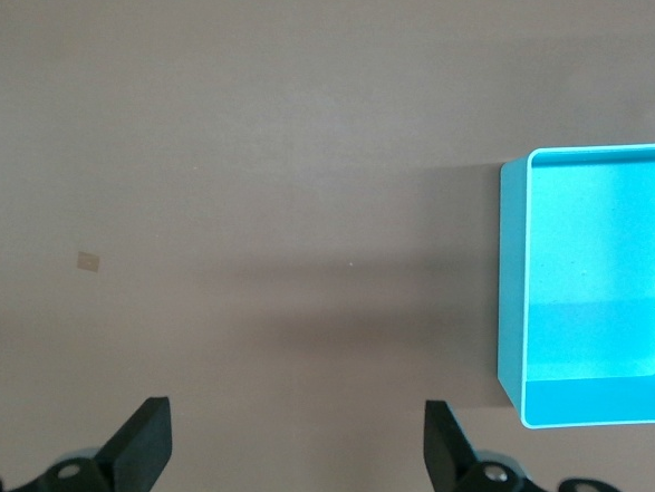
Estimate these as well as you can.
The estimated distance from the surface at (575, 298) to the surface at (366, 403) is 31.8 cm.
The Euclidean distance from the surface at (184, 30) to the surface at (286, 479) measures 62.5 cm.
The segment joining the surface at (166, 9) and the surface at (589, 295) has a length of 65.9 cm.
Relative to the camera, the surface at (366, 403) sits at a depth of 60.2 cm.
